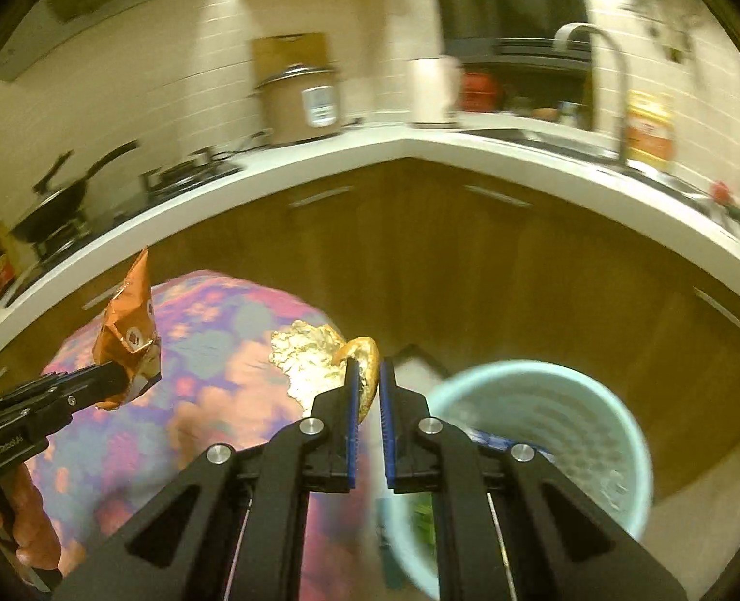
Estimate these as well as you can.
<question>Of pixel (383, 265) and pixel (233, 384), which is a longer way from the camera?</question>
<answer>Pixel (383, 265) is deeper.</answer>
<question>I want to know how far pixel (233, 384) is from pixel (383, 265).</question>
<answer>The distance is about 63.7 centimeters.</answer>
<question>Pixel (537, 458): less than 10 centimeters from camera? Answer yes or no.</question>
<answer>Yes</answer>
<question>Depth to pixel (421, 373), please.</question>
<answer>Pixel (421, 373) sits about 112.0 centimeters away.</answer>
